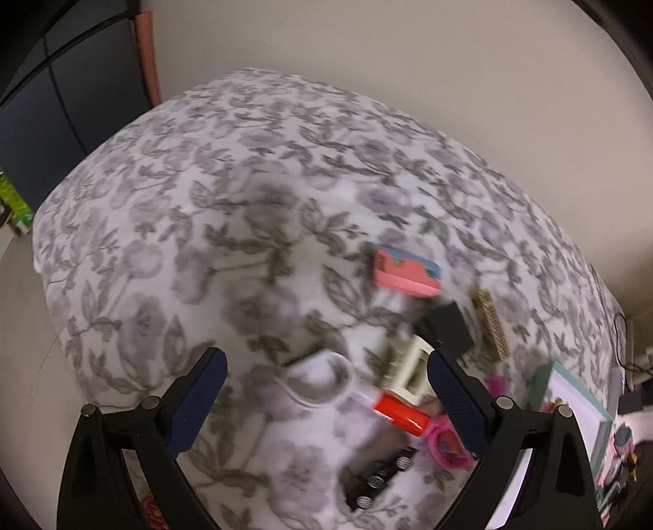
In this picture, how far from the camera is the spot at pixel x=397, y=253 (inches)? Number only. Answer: 9.6
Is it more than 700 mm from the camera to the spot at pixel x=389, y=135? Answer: no
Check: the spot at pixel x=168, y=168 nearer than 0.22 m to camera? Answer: no
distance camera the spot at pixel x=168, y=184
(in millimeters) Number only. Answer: 281
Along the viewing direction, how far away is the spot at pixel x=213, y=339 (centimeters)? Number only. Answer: 20.6
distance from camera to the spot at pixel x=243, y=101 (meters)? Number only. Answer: 0.395
